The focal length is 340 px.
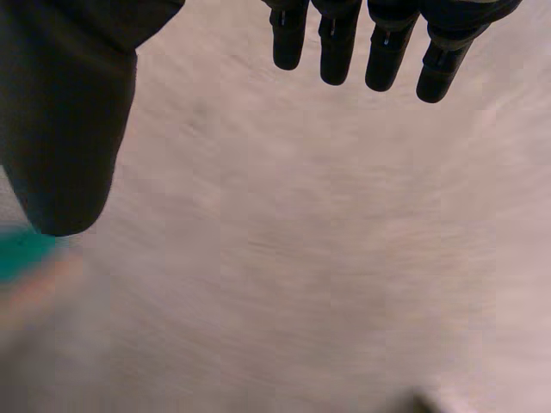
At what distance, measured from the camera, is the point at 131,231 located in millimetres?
640

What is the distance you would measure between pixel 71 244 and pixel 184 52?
15.84 inches

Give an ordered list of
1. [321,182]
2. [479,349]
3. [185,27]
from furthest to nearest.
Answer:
[479,349], [321,182], [185,27]

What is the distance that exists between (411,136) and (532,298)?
0.65 meters

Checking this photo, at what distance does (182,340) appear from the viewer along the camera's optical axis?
28.63 inches

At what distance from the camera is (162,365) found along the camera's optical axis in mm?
733

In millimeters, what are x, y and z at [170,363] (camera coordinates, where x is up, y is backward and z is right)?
(-349, -736, -224)

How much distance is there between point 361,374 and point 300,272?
1.187ft

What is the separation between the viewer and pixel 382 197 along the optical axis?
2.457ft

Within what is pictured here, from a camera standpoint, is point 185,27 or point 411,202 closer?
point 185,27

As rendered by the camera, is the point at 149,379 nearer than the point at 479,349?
Yes

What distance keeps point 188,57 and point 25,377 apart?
0.70 meters

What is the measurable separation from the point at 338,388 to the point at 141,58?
877 millimetres

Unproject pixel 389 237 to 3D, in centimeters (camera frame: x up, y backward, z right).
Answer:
(-7.7, -78.2, 27.0)

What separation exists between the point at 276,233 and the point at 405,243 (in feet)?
1.04

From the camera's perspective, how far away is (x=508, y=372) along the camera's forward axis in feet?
3.34

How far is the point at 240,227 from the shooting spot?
2.263ft

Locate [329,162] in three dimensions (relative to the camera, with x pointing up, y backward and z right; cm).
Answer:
(8.5, -69.7, 11.6)

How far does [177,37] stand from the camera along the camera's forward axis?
57.1 centimetres

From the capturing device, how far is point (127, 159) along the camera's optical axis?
0.60 m

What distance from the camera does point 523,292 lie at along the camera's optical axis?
3.077 ft

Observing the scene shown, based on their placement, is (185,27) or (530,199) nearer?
(185,27)

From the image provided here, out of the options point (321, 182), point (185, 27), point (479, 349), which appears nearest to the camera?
point (185, 27)
